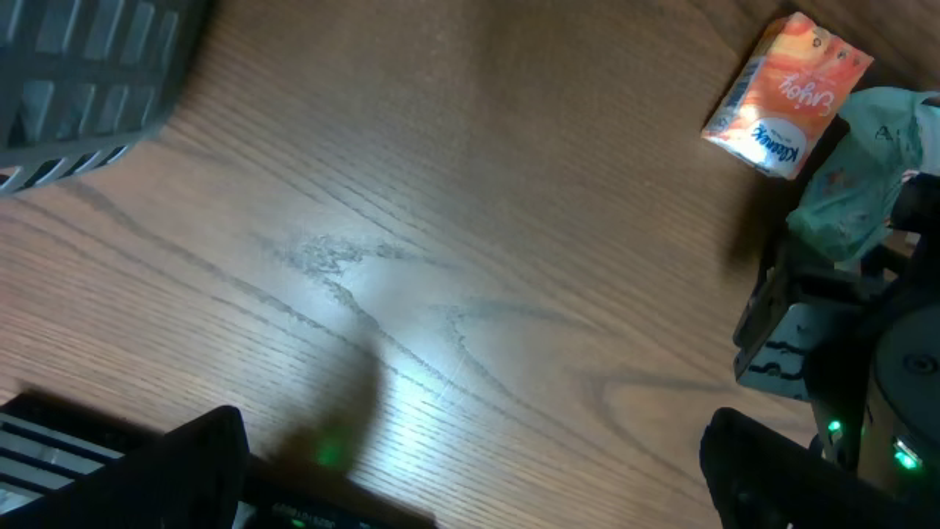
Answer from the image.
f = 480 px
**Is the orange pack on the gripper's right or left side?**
right

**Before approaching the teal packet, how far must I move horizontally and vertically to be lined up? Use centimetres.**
22.7 to the right and 1.5 up

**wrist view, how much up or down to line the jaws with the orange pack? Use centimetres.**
5.5 up

